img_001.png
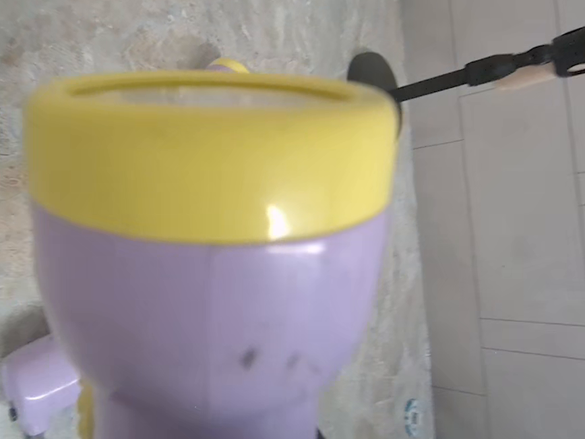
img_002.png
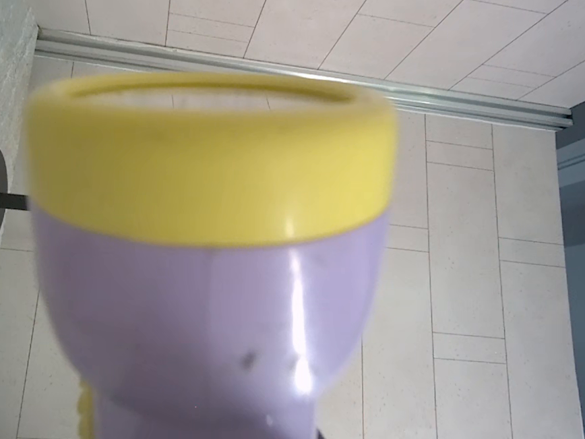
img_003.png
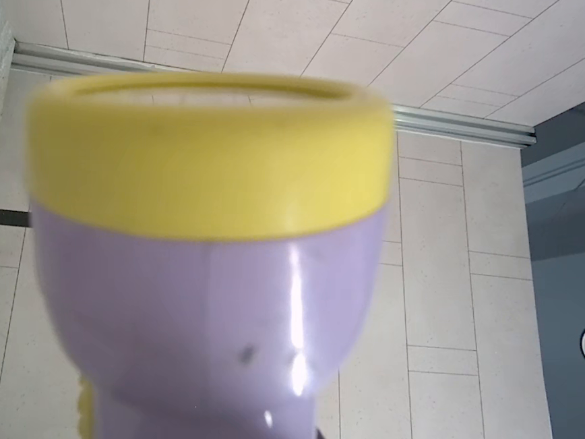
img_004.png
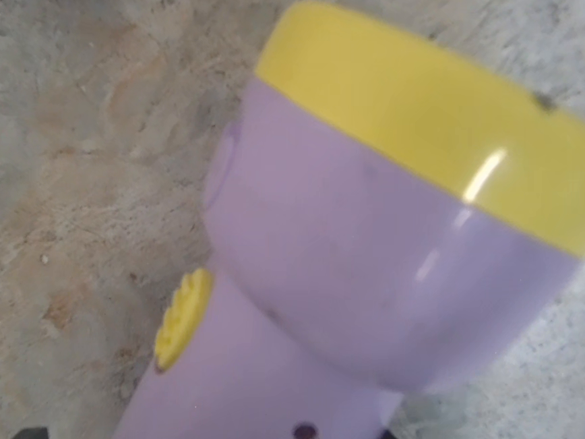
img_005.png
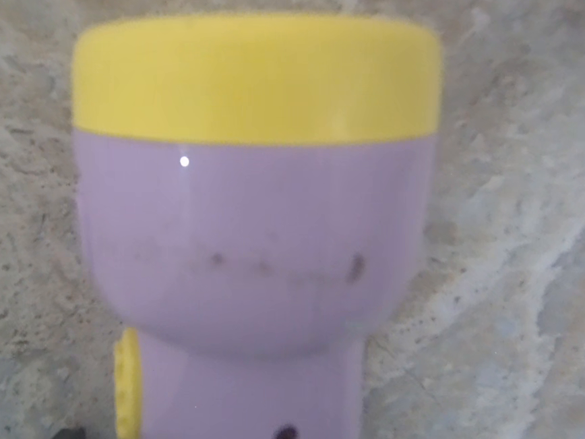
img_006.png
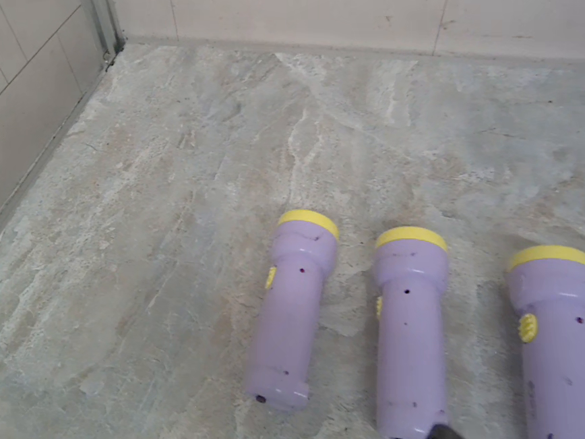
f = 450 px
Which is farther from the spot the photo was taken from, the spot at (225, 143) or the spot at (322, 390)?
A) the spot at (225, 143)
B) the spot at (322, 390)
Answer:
A)
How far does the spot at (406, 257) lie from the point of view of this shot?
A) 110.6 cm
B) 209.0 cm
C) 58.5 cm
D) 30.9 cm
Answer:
D)
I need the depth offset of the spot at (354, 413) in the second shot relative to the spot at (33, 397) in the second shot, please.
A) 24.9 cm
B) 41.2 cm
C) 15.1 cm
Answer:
C)
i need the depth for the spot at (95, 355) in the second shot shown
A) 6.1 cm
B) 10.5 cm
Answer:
A)
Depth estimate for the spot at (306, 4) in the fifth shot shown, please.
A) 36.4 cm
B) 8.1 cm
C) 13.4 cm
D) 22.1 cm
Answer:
B)
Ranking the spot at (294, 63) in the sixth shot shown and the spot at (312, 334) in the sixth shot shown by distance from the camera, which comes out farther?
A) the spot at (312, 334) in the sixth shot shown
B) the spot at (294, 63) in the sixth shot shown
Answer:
B)
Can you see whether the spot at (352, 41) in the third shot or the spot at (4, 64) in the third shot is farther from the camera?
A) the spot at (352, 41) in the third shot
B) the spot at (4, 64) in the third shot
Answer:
A)
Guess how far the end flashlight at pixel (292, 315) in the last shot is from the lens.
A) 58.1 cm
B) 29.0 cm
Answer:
B)
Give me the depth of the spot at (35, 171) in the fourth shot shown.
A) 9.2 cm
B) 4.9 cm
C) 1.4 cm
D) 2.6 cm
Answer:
A)
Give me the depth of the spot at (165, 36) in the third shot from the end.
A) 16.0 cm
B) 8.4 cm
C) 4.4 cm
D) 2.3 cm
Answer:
B)
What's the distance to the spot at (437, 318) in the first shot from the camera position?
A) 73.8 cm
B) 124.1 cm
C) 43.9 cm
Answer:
A)
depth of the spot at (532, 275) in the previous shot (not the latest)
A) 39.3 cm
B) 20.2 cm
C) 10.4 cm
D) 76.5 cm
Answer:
C)
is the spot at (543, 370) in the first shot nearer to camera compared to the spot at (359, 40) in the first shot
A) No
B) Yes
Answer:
A)
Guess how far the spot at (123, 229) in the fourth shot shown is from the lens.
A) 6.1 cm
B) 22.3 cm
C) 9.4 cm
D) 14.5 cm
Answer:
C)
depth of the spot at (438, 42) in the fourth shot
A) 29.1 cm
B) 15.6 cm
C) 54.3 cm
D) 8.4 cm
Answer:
D)
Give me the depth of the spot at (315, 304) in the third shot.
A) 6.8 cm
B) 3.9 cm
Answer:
A)
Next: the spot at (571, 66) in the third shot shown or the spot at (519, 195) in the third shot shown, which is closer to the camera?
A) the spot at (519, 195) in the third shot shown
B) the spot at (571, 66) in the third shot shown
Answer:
B)
